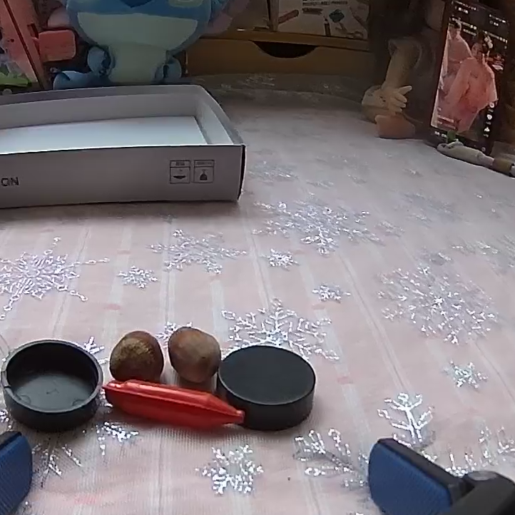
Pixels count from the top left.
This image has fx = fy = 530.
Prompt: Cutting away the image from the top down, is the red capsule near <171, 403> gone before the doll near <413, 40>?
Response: no

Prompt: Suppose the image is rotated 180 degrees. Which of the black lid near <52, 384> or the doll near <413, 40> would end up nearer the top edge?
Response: the black lid

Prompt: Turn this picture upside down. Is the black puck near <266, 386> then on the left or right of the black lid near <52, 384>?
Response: left

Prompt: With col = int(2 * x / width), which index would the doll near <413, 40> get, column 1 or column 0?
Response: column 1

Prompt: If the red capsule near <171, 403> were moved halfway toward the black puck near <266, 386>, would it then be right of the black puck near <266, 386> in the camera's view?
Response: no

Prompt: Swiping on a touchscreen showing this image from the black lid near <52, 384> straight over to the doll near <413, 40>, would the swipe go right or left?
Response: right

